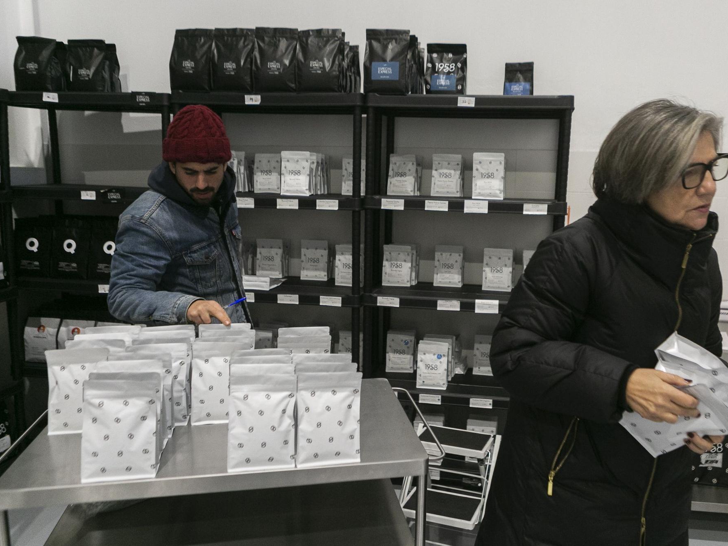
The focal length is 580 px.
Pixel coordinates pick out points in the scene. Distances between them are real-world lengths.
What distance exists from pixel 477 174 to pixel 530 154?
51 cm

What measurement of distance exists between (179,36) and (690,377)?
2992 millimetres

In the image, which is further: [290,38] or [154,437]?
[290,38]

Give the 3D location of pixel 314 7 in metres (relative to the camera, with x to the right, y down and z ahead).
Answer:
(-0.30, -1.61, 3.53)

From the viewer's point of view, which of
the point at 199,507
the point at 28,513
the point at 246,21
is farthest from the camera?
the point at 246,21

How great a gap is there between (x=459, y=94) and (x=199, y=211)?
1.66 meters

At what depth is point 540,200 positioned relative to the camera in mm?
3145

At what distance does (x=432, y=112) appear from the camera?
337 cm

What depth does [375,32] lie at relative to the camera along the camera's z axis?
2955 mm

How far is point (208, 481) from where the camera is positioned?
121cm

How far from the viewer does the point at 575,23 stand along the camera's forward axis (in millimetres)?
3265

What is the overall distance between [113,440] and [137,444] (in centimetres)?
5

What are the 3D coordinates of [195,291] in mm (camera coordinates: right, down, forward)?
(-597, 65, 2072)

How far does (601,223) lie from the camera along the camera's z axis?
1.29 metres

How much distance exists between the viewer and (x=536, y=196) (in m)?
3.42

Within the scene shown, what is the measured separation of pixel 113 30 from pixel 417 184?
2183mm

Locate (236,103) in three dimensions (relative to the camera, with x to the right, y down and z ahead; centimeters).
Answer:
(-69, -91, 314)

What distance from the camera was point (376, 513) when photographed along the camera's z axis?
59.2 inches

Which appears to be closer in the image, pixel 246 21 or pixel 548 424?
pixel 548 424

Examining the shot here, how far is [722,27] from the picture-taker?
314 centimetres

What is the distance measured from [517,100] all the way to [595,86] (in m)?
0.68

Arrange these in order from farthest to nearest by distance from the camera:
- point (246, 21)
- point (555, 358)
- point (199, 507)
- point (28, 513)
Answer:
1. point (246, 21)
2. point (28, 513)
3. point (199, 507)
4. point (555, 358)
